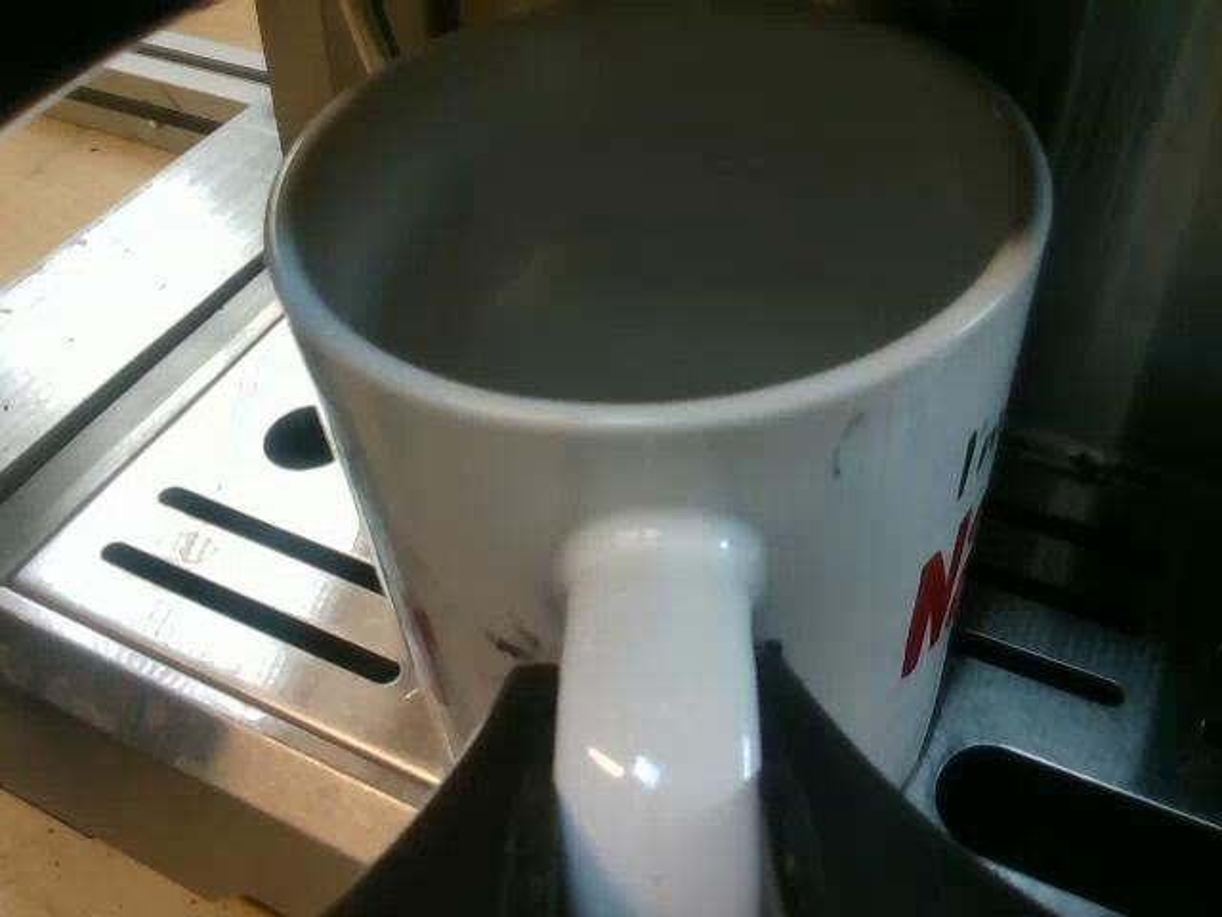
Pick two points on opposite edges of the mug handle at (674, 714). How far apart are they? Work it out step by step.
True size ≈ 1.6 cm
Endpoints: (556, 714), (758, 714)
Size in the image = 758 − 556 = 202 px
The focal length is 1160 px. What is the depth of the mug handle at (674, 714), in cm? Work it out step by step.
Distance = focal length × true size ÷ size in the image = 1160 × 1.6 ÷ 202 = 9.2 cm
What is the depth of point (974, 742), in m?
0.195
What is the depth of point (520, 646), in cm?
12.5
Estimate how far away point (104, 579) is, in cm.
22.6
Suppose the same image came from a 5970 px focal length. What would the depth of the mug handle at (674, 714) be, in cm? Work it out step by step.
Distance = focal length × true size ÷ size in the image = 5970 × 1.6 ÷ 202 = 47.3 cm
